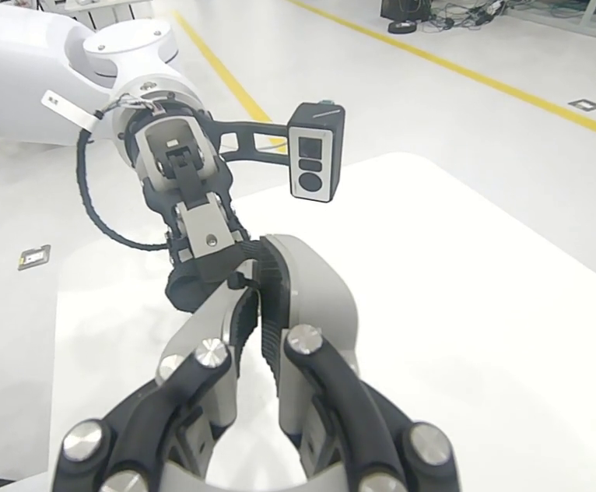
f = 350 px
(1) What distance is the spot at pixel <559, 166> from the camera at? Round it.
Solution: The camera is 177 cm from the spot at pixel <559, 166>.
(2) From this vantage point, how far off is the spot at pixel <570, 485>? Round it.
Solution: Depth: 28 cm.
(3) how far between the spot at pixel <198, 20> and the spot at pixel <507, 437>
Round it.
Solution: Roughly 466 cm.
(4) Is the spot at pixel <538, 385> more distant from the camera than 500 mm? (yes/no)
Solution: no
